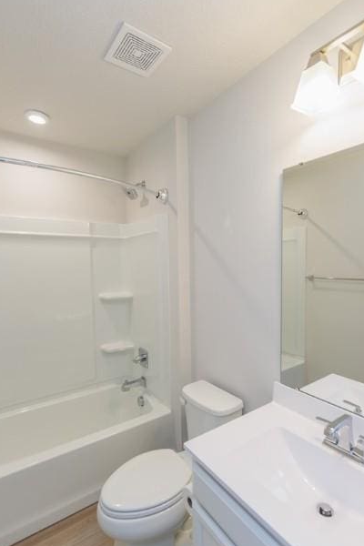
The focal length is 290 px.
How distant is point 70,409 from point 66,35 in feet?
7.67

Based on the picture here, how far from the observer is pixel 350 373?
110cm

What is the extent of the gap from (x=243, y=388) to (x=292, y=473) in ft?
1.99

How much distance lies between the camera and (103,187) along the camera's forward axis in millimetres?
2621

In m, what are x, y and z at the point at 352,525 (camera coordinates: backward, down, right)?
(-0.80, 0.73, 0.50)

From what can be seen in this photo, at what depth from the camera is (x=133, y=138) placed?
2.30 metres

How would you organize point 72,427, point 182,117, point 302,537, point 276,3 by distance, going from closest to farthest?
point 302,537 < point 276,3 < point 182,117 < point 72,427

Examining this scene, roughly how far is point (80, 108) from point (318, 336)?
1874 millimetres

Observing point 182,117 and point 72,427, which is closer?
point 182,117

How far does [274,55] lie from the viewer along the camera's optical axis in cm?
135

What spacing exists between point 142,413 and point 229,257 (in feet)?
4.81

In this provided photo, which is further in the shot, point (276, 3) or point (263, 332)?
point (263, 332)

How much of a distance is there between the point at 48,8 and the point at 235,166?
990 mm

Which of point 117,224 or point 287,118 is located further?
point 117,224

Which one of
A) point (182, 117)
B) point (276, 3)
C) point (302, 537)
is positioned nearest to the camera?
point (302, 537)

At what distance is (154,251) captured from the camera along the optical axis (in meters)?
2.19

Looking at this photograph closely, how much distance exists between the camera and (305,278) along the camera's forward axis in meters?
1.26

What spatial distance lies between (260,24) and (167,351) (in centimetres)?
185

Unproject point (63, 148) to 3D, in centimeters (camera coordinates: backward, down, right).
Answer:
(-243, -99, -94)

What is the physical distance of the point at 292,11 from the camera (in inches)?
44.0

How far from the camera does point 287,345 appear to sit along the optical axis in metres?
1.33

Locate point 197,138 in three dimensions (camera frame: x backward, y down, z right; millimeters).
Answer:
(-1875, -849, 107)

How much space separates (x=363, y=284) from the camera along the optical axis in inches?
42.2
